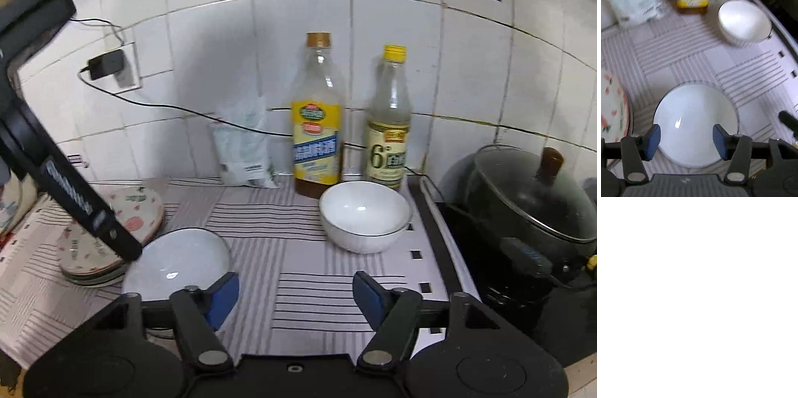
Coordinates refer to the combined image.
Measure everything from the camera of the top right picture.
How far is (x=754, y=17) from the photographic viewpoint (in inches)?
13.49

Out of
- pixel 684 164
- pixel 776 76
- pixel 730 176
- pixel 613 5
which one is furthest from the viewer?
pixel 776 76

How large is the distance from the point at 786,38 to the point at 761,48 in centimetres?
9.6

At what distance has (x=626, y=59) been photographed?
1.092 ft

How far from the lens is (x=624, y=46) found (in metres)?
0.342

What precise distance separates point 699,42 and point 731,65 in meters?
0.084

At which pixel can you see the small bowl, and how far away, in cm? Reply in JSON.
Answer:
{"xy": [744, 21], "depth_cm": 36.0}

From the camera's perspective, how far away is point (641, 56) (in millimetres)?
338

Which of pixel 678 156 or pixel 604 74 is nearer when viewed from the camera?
pixel 678 156

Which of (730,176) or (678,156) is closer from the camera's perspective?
(730,176)

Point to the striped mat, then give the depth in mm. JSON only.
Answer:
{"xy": [678, 57], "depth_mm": 343}

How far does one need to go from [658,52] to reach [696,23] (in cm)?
11.4

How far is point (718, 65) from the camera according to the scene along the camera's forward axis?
1.131ft

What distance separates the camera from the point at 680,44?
13.88 inches

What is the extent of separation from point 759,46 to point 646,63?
25.7 cm

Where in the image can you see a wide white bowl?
(696, 123)

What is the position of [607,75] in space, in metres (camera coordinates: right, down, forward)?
(-0.166, -0.042, 0.277)

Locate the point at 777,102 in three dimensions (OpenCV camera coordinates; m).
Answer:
(0.163, 0.010, 0.332)

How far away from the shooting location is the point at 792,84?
0.349 meters

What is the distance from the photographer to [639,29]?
0.357 m
